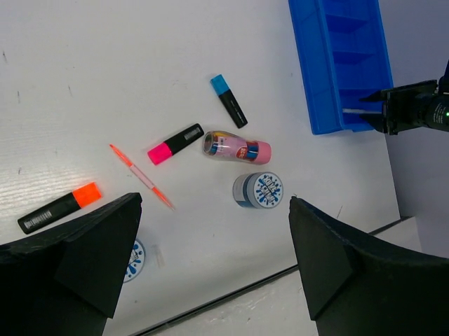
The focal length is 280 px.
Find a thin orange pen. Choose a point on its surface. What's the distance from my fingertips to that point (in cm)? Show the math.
Where the fingertips would meet: pixel (213, 201), depth ≈ 14.9 cm
Thin orange pen: pixel (131, 166), depth ≈ 43.4 cm
Ahead = object depth - fingertip depth = 43.4 - 14.9 = 28.5 cm
Right of the fingertips ≈ -14.0 cm
Down from the fingertips ≈ -2.3 cm
Straight-line distance = sqrt(ahead^2 + right^2 + down^2) = sqrt(28.5^2 + (-14.0)^2 + (-2.3)^2) = 31.8 cm
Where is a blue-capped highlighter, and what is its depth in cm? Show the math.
Location: (222, 89)
Edge pixels: (215, 77), (243, 125)
Span in pixels = sqrt((243 - 215)^2 + (125 - 77)^2) = 56 px
Physical span ≈ 10.3 cm
Distance from the camera = focal length * physical span / span in pixels = 280 * 10.3 / 56 = 51.5 cm
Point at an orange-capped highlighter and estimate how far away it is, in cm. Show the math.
Location: (88, 194)
Edge pixels: (55, 200), (63, 216)
Span in pixels = sqrt((63 - 55)^2 + (216 - 200)^2) = 18 px
Physical span ≈ 2.5 cm
Distance from the camera = focal length * physical span / span in pixels = 280 * 2.5 / 18 = 38.9 cm
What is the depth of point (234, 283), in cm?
50.1
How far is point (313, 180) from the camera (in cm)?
60.7
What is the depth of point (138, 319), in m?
0.422
